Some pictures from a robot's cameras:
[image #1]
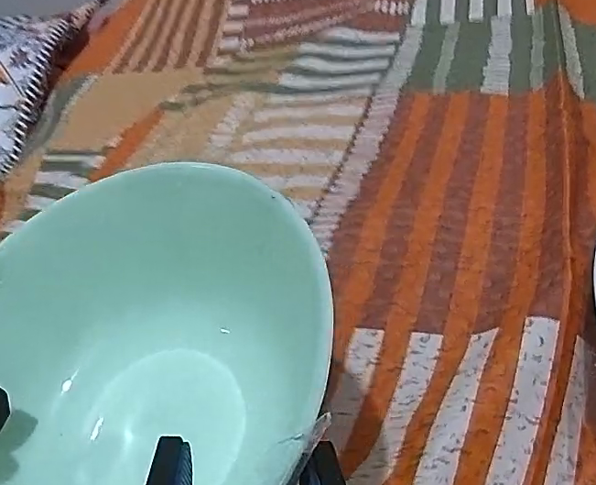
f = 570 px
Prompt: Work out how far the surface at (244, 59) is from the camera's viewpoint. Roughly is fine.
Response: around 480 mm

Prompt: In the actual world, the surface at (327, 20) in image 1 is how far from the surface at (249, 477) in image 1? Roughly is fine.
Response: around 424 mm

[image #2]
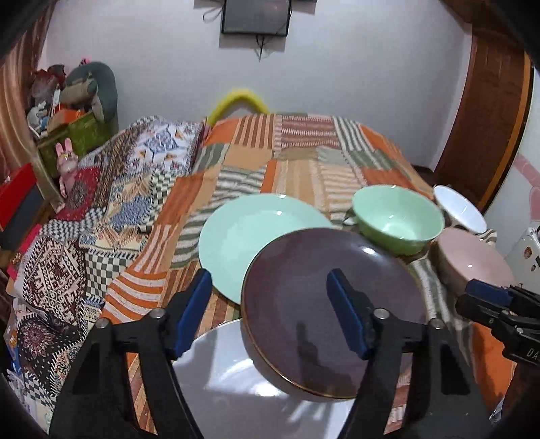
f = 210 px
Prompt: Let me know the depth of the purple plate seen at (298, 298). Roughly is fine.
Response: around 183 mm

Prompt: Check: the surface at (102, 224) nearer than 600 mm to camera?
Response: yes

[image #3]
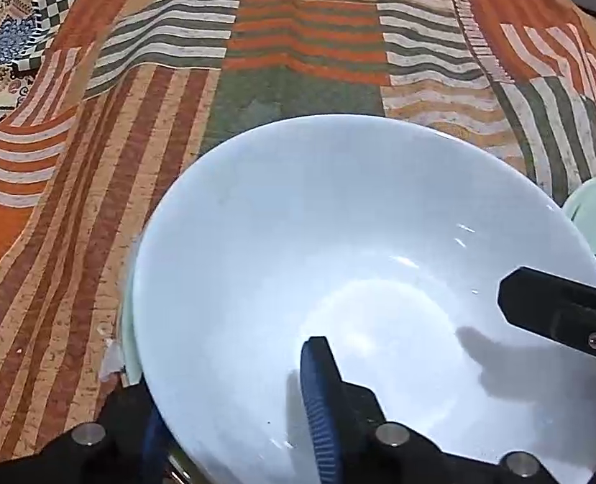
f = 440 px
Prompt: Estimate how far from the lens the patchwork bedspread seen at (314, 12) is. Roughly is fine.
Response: around 324 mm

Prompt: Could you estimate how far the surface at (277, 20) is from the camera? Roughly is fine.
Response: around 312 mm

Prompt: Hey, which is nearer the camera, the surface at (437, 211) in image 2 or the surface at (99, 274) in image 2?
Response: the surface at (437, 211) in image 2

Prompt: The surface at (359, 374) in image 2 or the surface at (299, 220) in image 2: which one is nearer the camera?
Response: the surface at (359, 374) in image 2

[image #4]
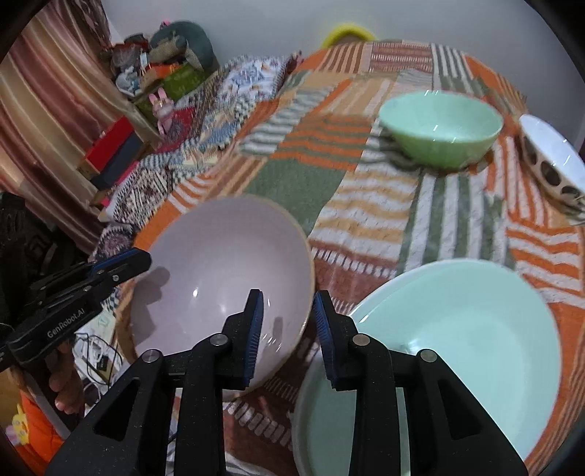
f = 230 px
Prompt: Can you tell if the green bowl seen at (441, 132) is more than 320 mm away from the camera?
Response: no

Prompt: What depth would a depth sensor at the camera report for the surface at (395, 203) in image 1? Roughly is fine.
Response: around 269 mm

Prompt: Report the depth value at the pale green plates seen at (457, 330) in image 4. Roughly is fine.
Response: around 105 mm

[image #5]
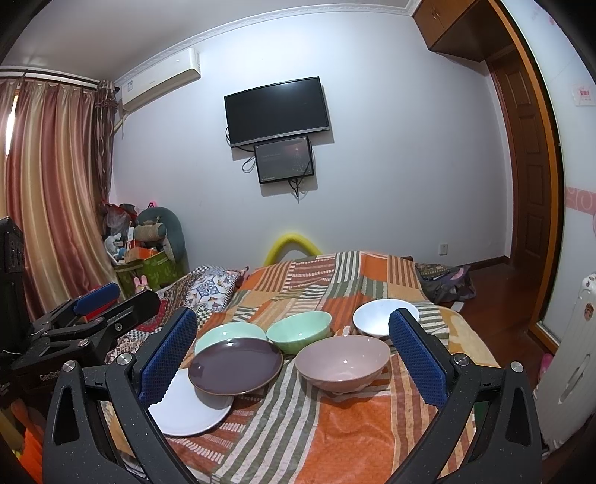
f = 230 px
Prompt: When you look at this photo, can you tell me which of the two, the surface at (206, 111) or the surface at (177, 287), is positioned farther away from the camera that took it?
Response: the surface at (206, 111)

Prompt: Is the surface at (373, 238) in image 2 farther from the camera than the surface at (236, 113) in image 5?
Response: no

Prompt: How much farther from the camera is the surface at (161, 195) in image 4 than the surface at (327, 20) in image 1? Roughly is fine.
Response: 85 mm

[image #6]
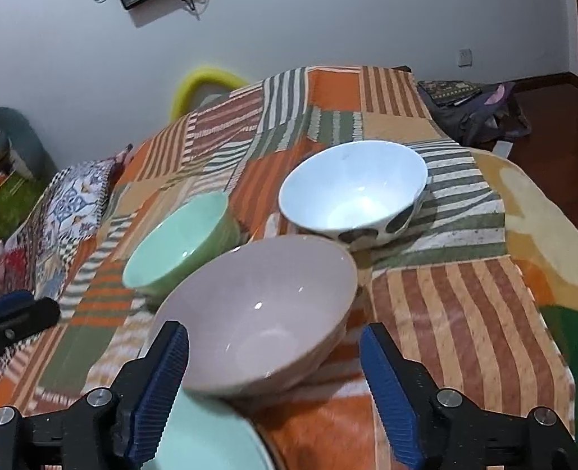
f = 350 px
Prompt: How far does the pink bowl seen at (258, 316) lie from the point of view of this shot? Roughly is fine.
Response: around 283 mm

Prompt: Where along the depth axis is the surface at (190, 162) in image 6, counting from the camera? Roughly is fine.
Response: around 685 mm

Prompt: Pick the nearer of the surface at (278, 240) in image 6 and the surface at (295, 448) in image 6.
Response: the surface at (295, 448) in image 6

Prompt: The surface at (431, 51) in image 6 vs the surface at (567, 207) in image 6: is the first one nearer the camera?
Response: no

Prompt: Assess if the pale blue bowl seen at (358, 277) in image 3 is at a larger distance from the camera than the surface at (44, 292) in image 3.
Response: no

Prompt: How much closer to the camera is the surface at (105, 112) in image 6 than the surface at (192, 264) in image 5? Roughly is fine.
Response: 455 mm

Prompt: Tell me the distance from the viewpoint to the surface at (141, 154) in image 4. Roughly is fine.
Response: around 789 mm

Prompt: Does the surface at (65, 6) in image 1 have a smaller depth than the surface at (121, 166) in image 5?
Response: yes

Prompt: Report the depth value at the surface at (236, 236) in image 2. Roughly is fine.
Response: around 273 mm

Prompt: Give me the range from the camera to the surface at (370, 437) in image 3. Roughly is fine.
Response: around 79 mm

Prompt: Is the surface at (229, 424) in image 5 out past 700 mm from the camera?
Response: no

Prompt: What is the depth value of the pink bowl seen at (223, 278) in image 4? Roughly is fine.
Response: around 182 mm

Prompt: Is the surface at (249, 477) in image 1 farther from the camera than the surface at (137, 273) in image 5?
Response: no

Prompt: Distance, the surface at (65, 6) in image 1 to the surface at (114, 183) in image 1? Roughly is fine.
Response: around 1442 mm

